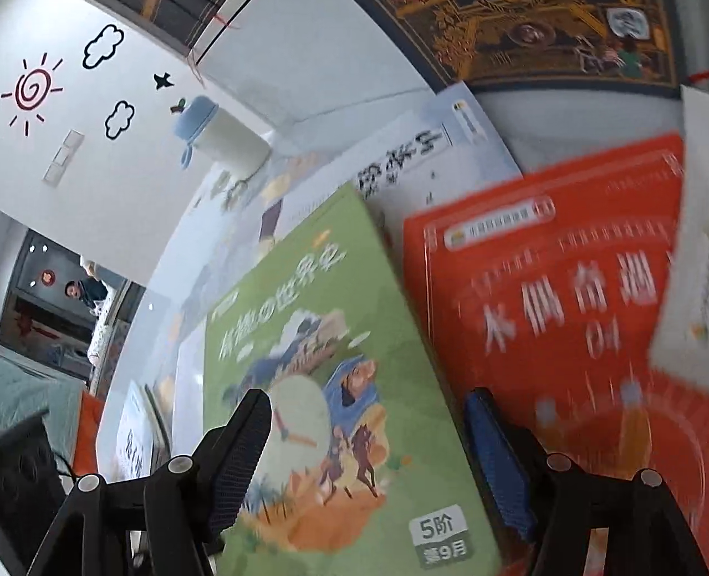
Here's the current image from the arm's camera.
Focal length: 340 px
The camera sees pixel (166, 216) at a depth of 1.356 m.
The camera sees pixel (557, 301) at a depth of 0.114 m.
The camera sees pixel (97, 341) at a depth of 1.667 m.
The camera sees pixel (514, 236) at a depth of 0.138 m.
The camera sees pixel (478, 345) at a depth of 0.127 m.
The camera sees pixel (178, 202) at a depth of 1.371 m.
